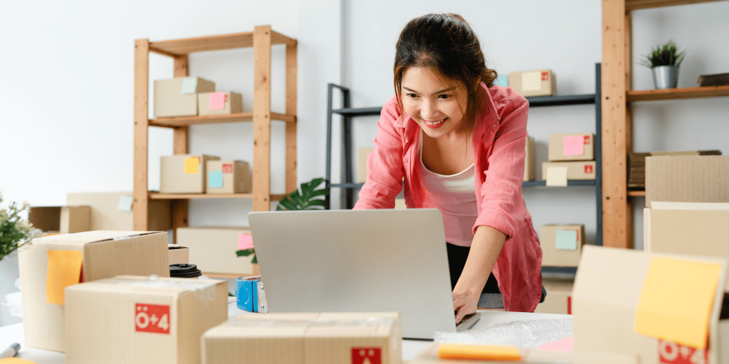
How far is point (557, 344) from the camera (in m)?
0.81
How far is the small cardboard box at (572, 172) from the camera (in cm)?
241.8
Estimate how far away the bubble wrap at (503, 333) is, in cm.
87.5
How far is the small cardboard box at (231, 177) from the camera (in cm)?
299.2
